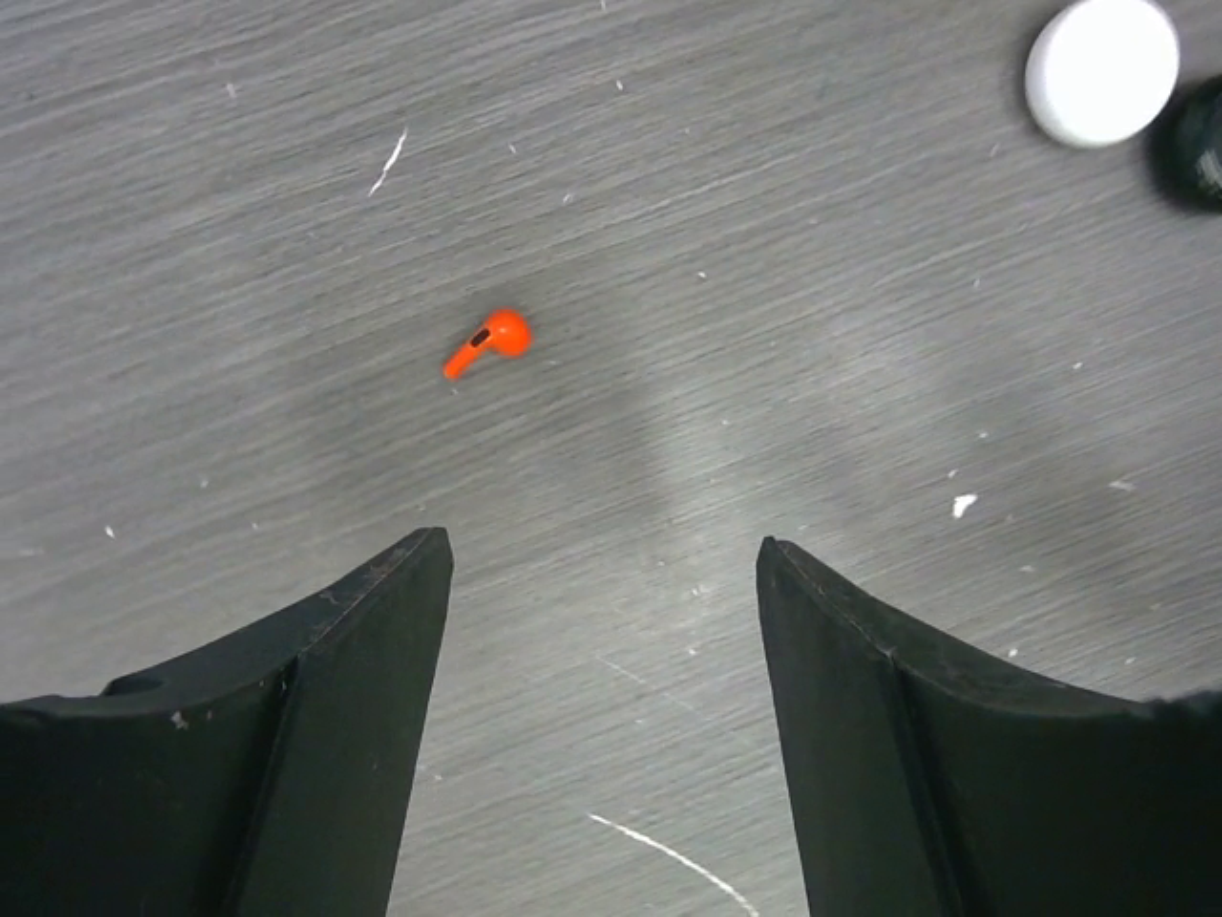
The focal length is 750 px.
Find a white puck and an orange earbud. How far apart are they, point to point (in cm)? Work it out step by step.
White puck: pixel (1104, 58), depth: about 25.1 cm
Orange earbud: pixel (503, 333), depth: about 25.0 cm
Gap in the image plane: about 22.5 cm
Depth gap = 25.1 - 25.0 = 0.1 cm
Distance = sqrt(gap in the image plane^2 + depth gap^2) = sqrt(22.5^2 + 0.1^2) = 22.5 cm
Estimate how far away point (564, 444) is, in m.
0.267
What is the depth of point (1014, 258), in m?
0.274
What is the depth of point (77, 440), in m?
0.252
